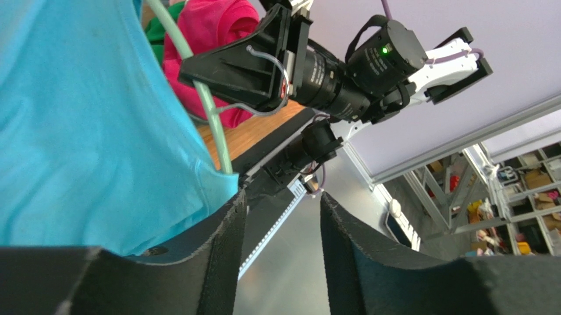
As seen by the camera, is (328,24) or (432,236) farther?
(432,236)

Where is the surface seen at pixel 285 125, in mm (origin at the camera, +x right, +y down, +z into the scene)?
(3, -92, 761)

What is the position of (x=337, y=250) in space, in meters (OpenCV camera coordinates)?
(0.016, 0.028, 0.087)

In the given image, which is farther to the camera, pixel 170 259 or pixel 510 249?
pixel 510 249

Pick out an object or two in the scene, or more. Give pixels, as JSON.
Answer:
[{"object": "hanger", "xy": [204, 98]}, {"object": "t-shirt", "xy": [79, 118]}]

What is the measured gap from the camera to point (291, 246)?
591 mm

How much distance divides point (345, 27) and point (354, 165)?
0.414 m

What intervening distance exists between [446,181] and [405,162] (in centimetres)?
297.1

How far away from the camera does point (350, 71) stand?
0.983 ft

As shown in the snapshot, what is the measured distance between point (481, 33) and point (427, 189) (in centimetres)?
286.3

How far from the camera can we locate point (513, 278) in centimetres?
3.2

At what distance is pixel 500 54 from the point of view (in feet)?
2.198

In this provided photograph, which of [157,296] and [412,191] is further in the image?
[412,191]

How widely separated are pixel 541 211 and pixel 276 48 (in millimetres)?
5056

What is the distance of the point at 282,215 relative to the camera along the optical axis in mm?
610

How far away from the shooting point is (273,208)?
0.599 meters

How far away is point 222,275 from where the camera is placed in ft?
0.267

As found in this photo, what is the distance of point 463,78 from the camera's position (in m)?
0.485
